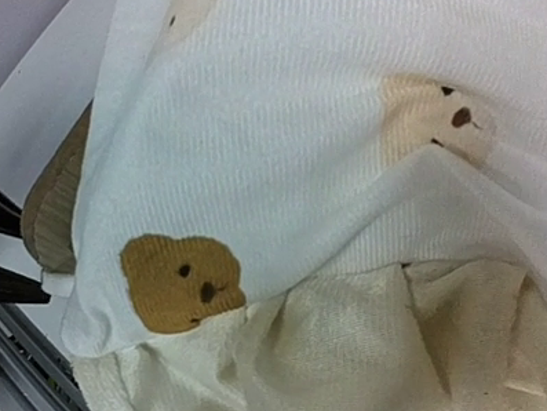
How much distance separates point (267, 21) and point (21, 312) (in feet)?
1.161

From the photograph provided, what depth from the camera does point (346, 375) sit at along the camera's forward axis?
4.43 inches

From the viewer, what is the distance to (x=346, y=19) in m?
0.098

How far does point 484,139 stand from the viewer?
4.10 inches

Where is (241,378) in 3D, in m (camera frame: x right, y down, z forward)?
(-0.007, 0.043, 0.113)

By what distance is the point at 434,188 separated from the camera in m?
0.110

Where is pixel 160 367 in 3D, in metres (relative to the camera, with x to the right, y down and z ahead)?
(-0.035, 0.050, 0.138)

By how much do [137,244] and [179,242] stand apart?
0.012 meters

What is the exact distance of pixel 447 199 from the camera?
0.364 feet

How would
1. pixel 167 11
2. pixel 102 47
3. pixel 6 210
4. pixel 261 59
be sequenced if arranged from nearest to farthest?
pixel 261 59 → pixel 167 11 → pixel 6 210 → pixel 102 47

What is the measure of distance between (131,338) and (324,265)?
0.060m

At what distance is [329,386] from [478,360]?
42 mm

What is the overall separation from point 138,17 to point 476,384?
146mm

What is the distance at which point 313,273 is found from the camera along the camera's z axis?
4.91 inches

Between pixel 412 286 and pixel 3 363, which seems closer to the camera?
pixel 412 286

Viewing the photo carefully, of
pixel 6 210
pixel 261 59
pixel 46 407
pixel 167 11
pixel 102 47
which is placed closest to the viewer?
pixel 261 59

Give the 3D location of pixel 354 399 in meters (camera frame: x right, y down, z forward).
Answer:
(0.021, 0.047, 0.109)

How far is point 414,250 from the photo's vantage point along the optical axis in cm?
12.2

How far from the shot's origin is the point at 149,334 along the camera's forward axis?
12.9 centimetres

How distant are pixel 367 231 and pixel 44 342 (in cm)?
31.2

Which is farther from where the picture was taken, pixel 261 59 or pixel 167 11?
pixel 167 11

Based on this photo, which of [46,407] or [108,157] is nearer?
[108,157]

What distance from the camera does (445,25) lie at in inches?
3.80
